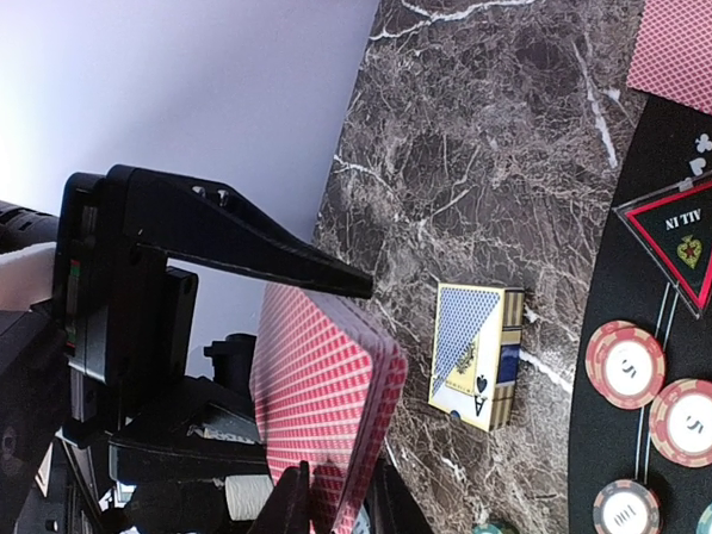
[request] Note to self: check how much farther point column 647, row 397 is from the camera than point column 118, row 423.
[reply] 2.0 centimeters
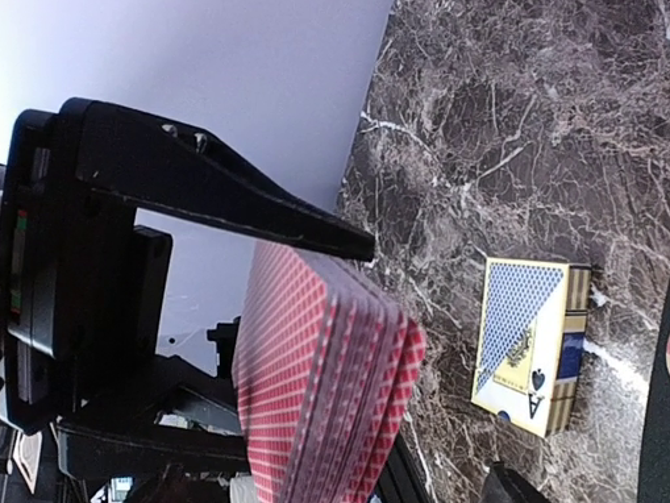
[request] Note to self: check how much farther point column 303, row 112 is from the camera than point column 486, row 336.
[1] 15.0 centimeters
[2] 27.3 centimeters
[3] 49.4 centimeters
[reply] 2
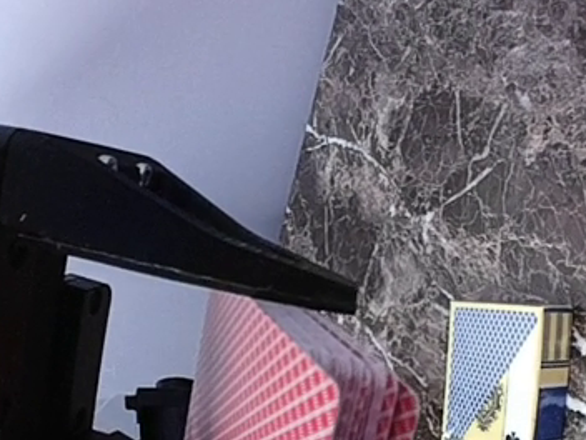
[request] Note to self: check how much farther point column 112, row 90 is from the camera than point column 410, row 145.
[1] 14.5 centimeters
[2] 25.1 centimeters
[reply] 1
